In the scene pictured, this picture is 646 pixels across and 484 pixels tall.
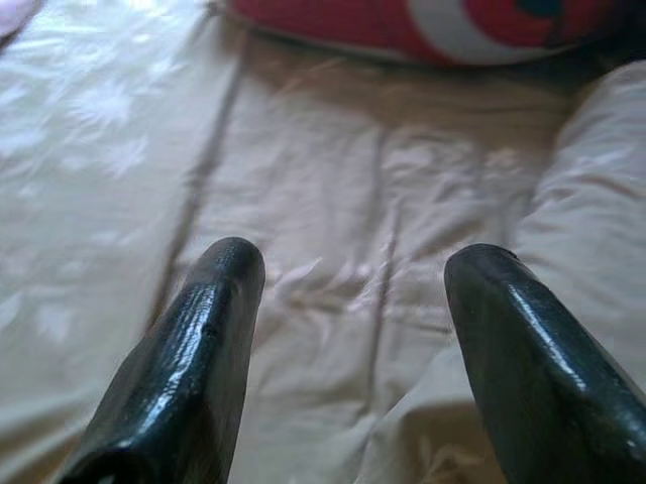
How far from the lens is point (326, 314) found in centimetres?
38.0

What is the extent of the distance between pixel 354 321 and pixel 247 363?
0.975 feet

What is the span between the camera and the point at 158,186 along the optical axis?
1.488 ft

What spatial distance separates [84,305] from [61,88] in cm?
33.9

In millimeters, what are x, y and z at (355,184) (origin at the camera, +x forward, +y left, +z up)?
(484, -42, 67)

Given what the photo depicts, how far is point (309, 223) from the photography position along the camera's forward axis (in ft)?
1.451

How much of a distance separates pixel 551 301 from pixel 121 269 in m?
0.390

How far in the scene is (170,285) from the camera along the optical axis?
379 mm

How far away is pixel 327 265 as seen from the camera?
410mm

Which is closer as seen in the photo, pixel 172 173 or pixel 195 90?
pixel 172 173

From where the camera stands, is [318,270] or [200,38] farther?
[200,38]

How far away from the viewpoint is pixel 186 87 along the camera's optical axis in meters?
0.559

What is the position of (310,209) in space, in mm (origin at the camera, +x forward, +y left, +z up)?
(455, 11, 35)

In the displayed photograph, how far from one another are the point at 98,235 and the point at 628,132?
0.572m

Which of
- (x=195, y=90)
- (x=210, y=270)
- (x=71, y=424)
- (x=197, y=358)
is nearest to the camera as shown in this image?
(x=197, y=358)

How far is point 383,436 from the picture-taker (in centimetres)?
31.3

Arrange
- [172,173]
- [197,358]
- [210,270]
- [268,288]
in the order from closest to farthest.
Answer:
1. [197,358]
2. [210,270]
3. [268,288]
4. [172,173]

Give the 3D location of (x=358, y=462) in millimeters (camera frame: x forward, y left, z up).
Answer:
(311, -30, -170)

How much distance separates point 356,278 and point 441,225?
126 millimetres

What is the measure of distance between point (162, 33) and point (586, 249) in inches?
25.28

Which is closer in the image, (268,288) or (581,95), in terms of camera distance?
(268,288)

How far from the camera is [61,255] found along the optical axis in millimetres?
392

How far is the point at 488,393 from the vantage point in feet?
0.270
